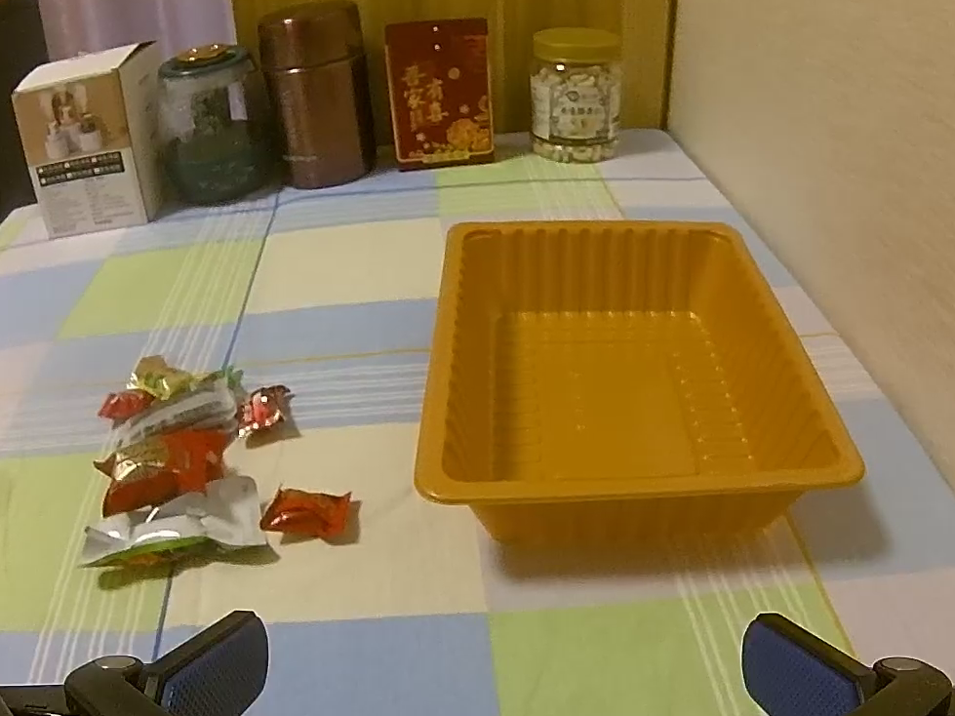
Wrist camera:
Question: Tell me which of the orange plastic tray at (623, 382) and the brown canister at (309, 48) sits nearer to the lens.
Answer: orange plastic tray

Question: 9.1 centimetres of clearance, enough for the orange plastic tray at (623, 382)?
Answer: No

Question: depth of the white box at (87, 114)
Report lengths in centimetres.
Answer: 59.8

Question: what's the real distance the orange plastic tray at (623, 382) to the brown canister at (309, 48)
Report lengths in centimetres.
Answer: 47.2

